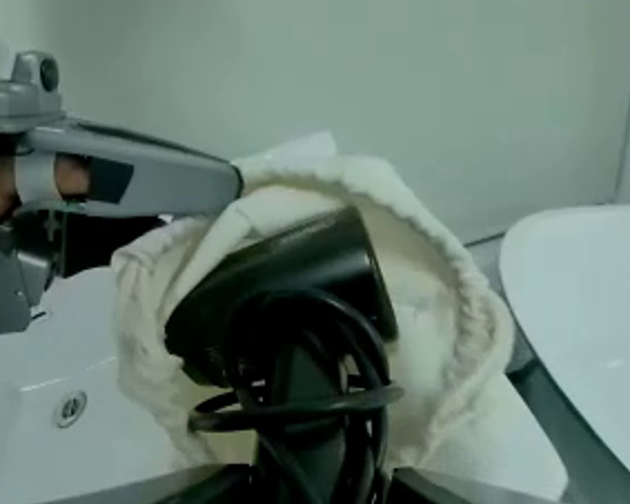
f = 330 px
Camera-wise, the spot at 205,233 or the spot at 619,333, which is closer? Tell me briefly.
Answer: The spot at 205,233.
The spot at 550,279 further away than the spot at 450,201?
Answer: no
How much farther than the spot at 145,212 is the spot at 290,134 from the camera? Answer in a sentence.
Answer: The spot at 290,134 sits 47.8 cm further back.
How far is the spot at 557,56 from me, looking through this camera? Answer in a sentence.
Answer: The camera is 58.8 cm from the spot at 557,56.
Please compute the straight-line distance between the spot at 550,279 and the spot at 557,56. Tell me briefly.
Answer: Roughly 48.5 cm in a straight line.
